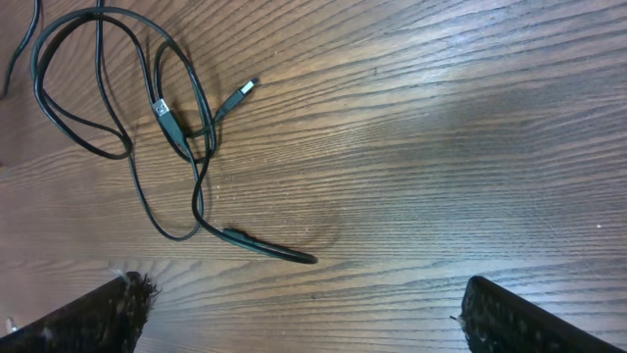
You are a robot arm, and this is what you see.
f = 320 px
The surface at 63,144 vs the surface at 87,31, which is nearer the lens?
surface at 87,31

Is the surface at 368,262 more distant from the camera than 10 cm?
yep

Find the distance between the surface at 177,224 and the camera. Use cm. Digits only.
35.1

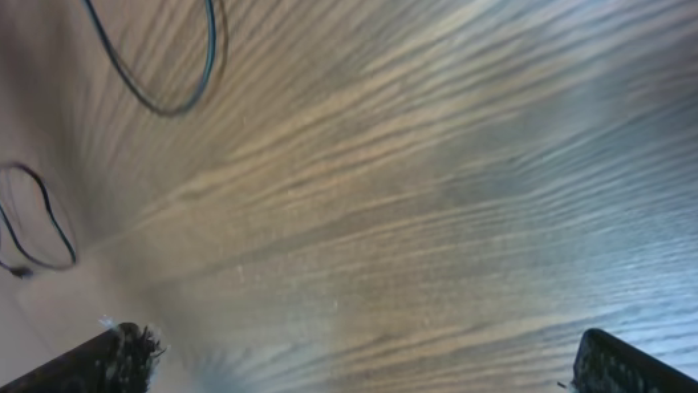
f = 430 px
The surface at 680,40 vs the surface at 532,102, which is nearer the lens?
surface at 680,40

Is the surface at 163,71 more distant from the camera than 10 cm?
yep

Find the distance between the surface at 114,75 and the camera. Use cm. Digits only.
35.3

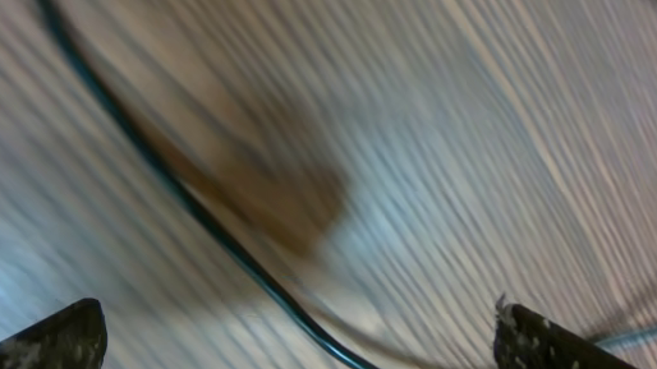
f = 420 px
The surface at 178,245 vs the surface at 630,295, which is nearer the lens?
surface at 178,245

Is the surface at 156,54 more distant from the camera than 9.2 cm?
yep

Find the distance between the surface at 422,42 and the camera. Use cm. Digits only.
14.6

